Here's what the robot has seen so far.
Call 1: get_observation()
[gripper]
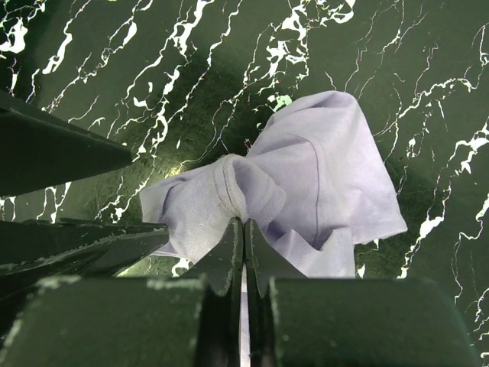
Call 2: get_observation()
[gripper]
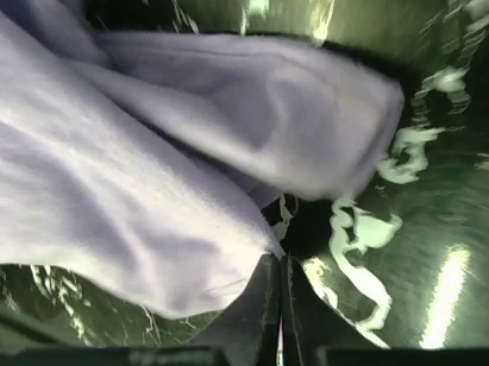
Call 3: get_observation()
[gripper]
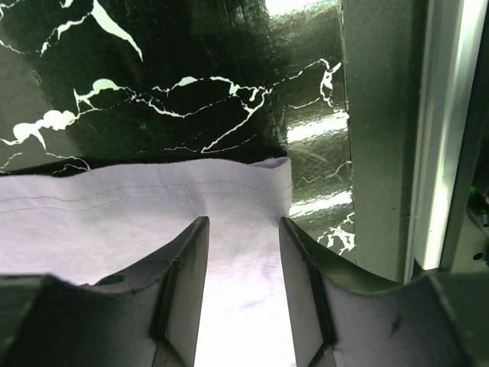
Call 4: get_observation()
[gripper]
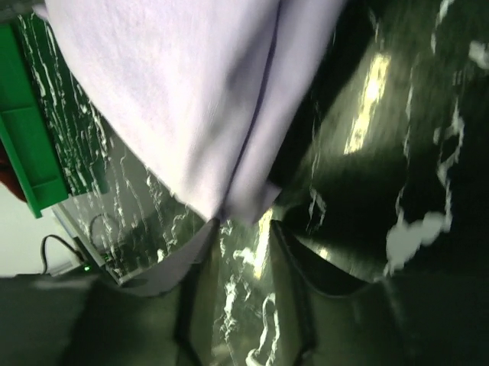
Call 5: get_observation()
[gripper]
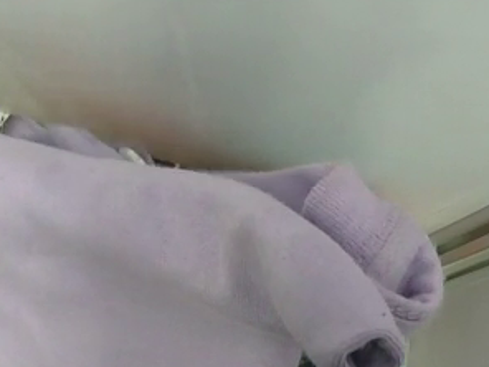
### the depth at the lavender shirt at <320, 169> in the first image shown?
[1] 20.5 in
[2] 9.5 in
2

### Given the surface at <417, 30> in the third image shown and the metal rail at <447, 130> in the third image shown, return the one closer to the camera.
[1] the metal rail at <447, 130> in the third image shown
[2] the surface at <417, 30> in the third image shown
2

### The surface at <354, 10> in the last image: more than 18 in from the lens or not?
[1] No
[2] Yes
1

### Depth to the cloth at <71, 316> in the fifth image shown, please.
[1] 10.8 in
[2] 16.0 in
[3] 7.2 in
3

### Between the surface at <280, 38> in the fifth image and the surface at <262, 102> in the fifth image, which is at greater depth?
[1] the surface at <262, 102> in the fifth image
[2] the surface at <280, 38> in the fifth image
1

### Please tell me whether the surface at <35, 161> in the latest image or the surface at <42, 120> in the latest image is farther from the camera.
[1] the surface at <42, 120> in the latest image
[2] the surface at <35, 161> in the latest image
1

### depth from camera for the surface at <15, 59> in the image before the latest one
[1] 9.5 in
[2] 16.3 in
2

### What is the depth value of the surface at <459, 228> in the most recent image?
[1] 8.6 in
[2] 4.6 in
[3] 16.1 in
3

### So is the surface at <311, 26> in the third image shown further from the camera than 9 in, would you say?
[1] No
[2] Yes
1

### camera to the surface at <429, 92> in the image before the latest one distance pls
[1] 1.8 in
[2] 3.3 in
2

